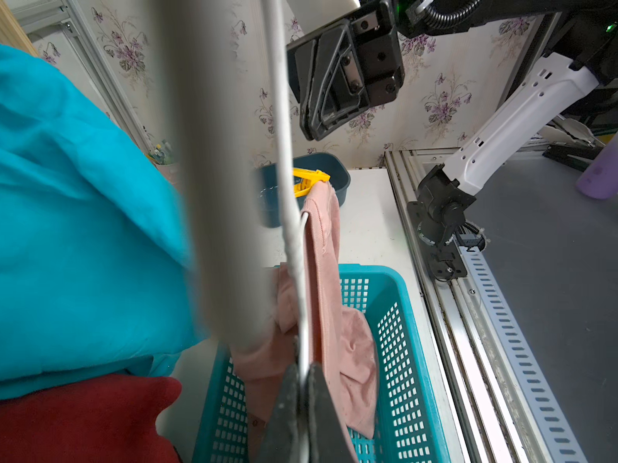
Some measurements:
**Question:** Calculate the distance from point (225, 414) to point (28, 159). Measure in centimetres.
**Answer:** Straight line: 31.4 centimetres.

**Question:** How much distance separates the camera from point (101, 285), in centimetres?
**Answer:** 14.4 centimetres or so.

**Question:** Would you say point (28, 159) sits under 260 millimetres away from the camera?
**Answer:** yes

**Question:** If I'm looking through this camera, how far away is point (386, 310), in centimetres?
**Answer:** 41.2 centimetres or so.

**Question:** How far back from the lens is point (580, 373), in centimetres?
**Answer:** The camera is 39.7 centimetres from point (580, 373).

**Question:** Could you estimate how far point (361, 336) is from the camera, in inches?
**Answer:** Its depth is about 16.5 inches.

